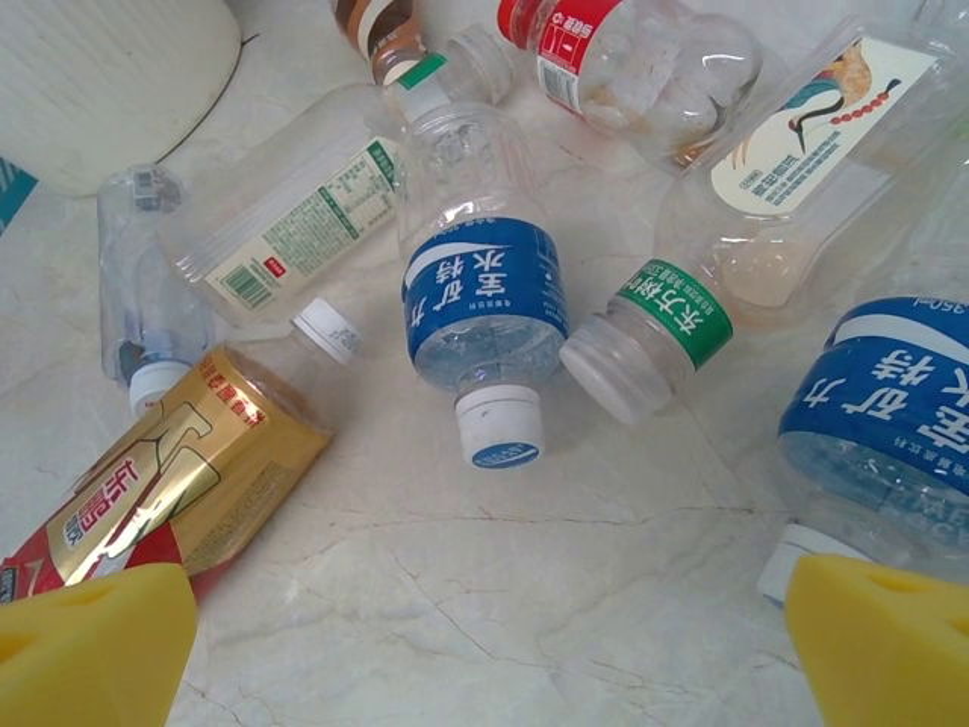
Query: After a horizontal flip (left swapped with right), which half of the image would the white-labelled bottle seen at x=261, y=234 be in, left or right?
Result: right
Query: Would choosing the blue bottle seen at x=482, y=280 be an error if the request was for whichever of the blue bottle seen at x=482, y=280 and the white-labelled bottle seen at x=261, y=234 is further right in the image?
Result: no
